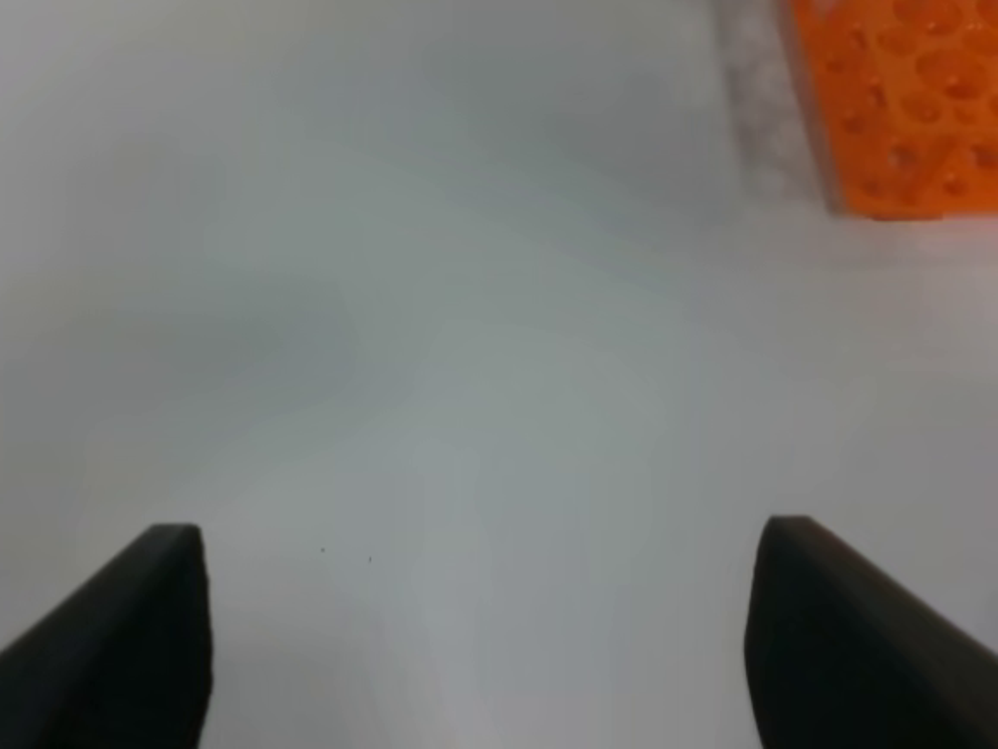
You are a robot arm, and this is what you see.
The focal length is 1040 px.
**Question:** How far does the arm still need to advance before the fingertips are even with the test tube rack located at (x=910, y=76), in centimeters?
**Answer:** 33.2

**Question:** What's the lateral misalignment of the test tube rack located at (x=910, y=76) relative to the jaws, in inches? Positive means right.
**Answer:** 7.2

